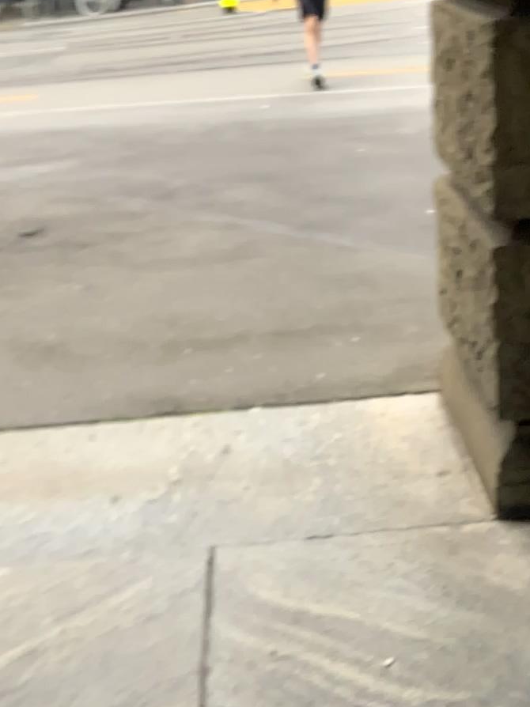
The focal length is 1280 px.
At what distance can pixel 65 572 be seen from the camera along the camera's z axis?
3133 millimetres

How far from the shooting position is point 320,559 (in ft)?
10.0

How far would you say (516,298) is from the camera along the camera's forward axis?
3.06 m

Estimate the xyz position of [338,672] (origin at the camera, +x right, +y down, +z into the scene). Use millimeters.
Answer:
(150, 655, 2591)

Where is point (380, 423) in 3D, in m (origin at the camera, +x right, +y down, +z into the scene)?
(0.35, 0.21, 3.87)

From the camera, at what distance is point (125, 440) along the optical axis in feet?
12.9

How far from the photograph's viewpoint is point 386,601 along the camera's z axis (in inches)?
112

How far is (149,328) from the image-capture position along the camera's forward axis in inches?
196

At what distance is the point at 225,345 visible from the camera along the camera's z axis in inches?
186

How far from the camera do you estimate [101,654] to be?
274 centimetres

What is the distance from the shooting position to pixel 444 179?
10.7 ft
